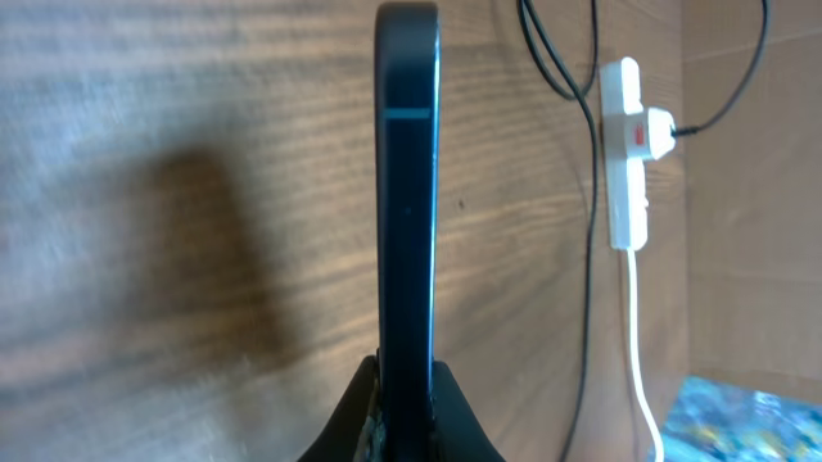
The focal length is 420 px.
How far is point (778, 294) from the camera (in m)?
0.710
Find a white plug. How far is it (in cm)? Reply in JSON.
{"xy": [637, 127], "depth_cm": 42.0}
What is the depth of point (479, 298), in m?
0.292
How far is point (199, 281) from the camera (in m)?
0.158
